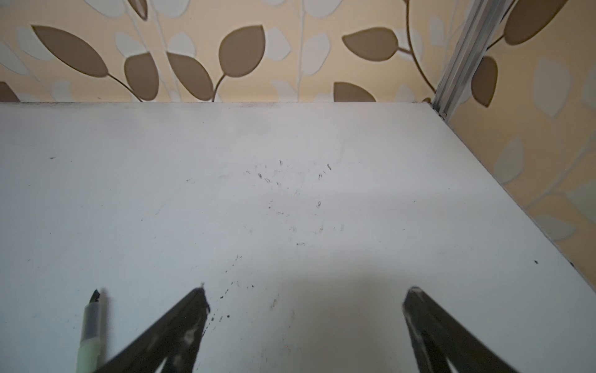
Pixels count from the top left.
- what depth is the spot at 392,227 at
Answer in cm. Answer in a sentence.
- The spot at 392,227 has a depth from the camera of 23.2 centimetres.
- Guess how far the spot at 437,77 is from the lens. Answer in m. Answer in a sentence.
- The camera sees the spot at 437,77 at a depth of 0.445 metres.
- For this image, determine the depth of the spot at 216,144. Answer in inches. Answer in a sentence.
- In camera coordinates, the spot at 216,144 has a depth of 13.3 inches.
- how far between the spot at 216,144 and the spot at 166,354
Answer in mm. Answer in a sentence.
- As the crow flies, the spot at 216,144 to the spot at 166,354 is 299 millimetres.
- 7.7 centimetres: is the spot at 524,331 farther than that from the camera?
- Yep
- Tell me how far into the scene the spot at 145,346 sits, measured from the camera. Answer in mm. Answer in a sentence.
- In camera coordinates, the spot at 145,346 has a depth of 69 millimetres.
